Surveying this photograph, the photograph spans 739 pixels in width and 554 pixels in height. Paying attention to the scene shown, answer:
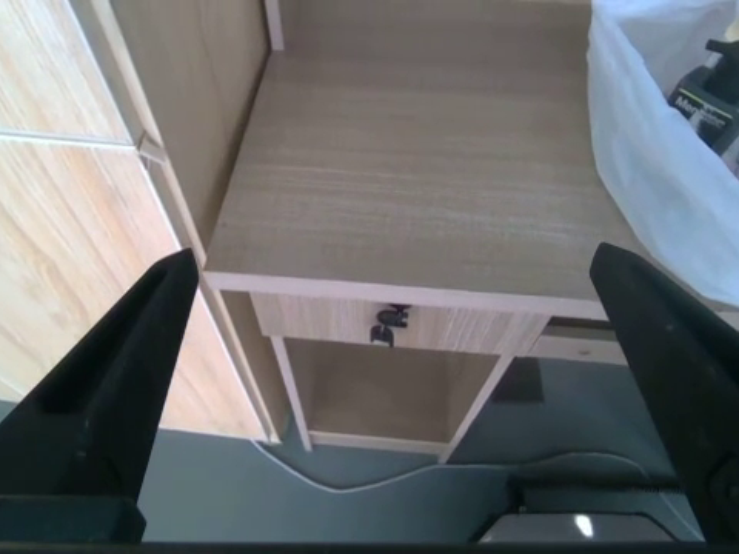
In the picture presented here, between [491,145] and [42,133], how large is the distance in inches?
16.18

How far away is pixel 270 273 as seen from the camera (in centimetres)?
44.5

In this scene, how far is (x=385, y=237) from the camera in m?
0.471

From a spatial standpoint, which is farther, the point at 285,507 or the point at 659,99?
the point at 285,507

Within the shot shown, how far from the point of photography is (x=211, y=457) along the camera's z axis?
1049mm

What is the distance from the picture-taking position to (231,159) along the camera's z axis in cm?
54.7

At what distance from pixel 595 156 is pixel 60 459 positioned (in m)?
0.544

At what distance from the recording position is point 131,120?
1.183 ft

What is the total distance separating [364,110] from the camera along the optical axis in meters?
0.573

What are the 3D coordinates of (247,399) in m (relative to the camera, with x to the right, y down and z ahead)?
(-0.193, 0.193, 0.795)

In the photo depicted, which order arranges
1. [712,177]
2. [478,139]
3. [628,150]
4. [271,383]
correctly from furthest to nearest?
1. [271,383]
2. [478,139]
3. [628,150]
4. [712,177]

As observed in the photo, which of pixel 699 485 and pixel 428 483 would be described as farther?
pixel 428 483

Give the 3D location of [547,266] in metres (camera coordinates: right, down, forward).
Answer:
(0.155, -0.008, 0.460)

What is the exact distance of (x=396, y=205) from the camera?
0.495 meters

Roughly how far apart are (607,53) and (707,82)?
85 millimetres

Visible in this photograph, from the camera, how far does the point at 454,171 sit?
0.524 meters

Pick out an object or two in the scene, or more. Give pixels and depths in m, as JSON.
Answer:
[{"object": "small black latch", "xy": [388, 322], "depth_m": 0.485}]

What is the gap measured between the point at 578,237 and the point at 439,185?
0.137 metres
